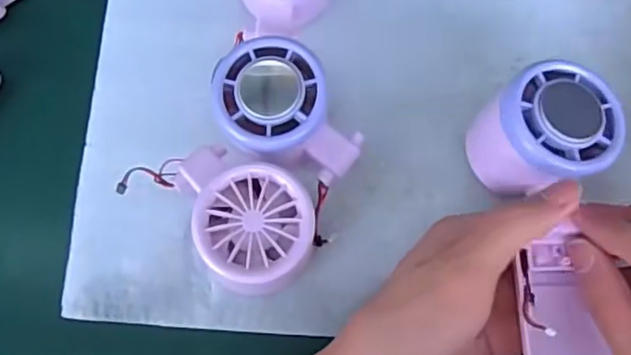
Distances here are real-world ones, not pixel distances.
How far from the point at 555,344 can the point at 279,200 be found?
137 millimetres

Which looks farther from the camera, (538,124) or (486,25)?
(486,25)

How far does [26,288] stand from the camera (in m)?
0.449

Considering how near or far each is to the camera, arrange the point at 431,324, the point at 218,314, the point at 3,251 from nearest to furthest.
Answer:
the point at 431,324 → the point at 218,314 → the point at 3,251

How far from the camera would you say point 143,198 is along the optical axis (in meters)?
0.337

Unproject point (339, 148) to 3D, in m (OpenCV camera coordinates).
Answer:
(0.011, -0.015, 0.312)

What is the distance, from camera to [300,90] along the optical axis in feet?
0.963

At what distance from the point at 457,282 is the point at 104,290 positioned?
0.591 feet

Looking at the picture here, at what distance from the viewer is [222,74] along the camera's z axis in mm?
294

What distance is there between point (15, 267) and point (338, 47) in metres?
0.263

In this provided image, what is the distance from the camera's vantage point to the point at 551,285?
29.8 centimetres

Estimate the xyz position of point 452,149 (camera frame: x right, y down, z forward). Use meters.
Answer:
(0.073, -0.016, 0.344)

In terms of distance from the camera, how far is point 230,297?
0.331 metres

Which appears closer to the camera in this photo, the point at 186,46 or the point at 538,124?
the point at 538,124

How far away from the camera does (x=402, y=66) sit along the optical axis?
0.351m

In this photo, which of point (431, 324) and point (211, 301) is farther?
point (211, 301)

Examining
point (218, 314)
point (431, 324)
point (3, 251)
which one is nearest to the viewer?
point (431, 324)

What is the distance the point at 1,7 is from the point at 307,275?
0.232 meters

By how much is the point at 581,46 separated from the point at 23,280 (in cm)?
38.5

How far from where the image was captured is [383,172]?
1.122ft

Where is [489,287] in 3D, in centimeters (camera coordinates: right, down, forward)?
(7.0, 4.4, 26.7)

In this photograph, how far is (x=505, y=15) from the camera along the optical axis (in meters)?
0.355

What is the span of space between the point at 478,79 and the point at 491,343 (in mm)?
136
